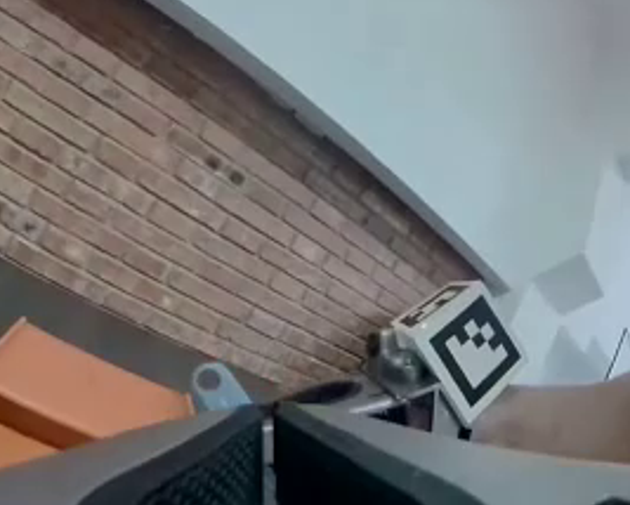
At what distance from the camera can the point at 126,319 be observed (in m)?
0.755

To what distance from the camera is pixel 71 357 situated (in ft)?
1.150

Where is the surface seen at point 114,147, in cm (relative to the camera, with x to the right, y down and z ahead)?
(-43.9, -23.3, 68.7)

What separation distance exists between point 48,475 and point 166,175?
0.789 meters

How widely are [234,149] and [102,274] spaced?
1.423ft

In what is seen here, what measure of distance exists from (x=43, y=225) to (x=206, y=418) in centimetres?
78.0

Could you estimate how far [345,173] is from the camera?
0.997 m

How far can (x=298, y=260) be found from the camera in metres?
0.968

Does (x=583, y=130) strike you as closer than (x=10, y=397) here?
No

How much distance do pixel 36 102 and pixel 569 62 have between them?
1988 millimetres

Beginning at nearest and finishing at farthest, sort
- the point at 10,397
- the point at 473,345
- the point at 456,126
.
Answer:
the point at 473,345
the point at 10,397
the point at 456,126

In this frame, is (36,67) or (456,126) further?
(456,126)

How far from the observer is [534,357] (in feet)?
4.438

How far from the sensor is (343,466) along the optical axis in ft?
0.263

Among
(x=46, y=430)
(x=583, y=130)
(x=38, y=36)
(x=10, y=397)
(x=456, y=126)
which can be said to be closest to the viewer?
(x=10, y=397)

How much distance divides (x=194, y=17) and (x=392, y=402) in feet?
2.533

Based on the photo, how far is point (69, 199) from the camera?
65.6 centimetres

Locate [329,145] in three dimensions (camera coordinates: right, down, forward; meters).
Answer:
(0.043, -0.294, 0.955)

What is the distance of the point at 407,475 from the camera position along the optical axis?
70 millimetres

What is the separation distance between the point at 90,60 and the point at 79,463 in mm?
853

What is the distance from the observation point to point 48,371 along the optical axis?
0.300 meters

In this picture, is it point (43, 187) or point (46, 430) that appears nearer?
point (46, 430)

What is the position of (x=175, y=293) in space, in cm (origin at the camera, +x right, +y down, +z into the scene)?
(-33.3, 10.3, 81.1)
